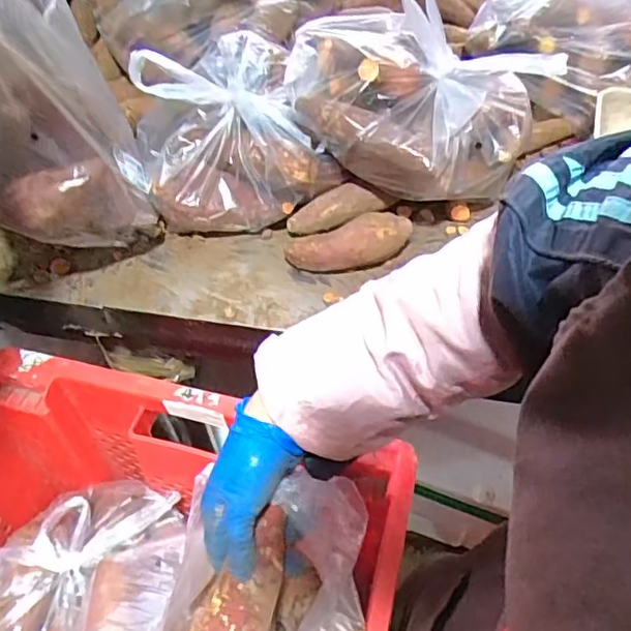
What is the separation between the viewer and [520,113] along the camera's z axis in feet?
2.043

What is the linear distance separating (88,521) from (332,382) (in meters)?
0.340

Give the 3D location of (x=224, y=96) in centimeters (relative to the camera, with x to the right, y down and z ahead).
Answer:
(-9.3, -22.5, 61.7)

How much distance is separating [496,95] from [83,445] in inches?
21.74

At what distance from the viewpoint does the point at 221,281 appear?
2.161 feet

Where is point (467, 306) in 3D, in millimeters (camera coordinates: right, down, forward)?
(89, -5, 350)

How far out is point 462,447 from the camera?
90.6 centimetres

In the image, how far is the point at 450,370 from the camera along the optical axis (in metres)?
0.369

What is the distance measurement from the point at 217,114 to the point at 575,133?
47.0cm

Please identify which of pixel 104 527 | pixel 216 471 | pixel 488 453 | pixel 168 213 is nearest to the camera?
pixel 216 471

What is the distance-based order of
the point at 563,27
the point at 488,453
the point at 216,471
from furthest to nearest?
1. the point at 488,453
2. the point at 563,27
3. the point at 216,471

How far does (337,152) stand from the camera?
0.643m

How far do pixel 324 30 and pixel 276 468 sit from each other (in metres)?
0.454

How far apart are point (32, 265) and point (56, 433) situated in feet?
0.627

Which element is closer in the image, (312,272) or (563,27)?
(312,272)

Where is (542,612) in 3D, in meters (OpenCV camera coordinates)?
(0.067, 0.088, 0.178)

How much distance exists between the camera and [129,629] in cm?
40.3

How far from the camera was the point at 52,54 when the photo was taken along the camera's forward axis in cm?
51.7

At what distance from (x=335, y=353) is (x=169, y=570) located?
0.213 meters

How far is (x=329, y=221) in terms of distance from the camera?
26.92 inches

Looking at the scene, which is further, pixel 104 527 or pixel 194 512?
pixel 104 527

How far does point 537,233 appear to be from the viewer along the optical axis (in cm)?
30.4

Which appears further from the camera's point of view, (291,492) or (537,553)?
(291,492)
